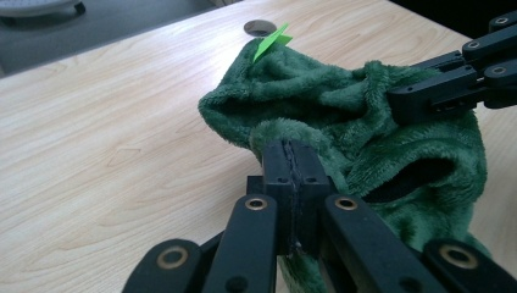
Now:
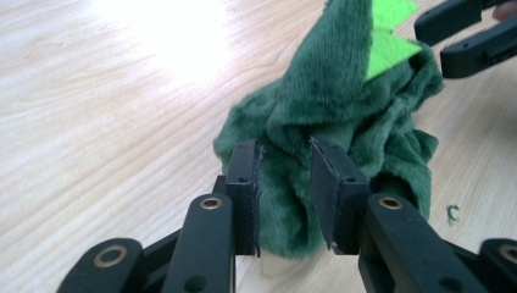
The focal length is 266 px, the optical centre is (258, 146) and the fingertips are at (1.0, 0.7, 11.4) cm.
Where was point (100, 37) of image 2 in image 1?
[177, 142]
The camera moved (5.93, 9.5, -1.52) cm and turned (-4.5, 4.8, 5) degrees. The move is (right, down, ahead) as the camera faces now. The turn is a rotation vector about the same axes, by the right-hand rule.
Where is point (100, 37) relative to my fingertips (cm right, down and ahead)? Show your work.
Match in image 1: (177, 142)
Lens distortion: small
Without the rotation = (177, 142) rotated by (4.5, -4.8, -5) degrees = (151, 129)
Parallax in y = 129 − 37 = 92 px
Pixels from centre = 129 − 146 = -17 px
Depth = (focal length × move down − pixels from centre × move ahead) ÷ parallax = (266 × 9.5 − (-17) × (-1.52)) ÷ 92 = (2527 − 25.84) ÷ 92 = 2501.16 ÷ 92 = 27.2 cm
Right of the camera ≈ -16.4 cm
Down from the camera ≈ -11.3 cm
From the fingertips = (right, down, depth) − fingertips = (-16.4, -11.3, 27.2) − (1.0, 0.7, 11.4) = (-17.4, -12.0, 15.8) cm
If I closed now, would that point be between the fingertips? no
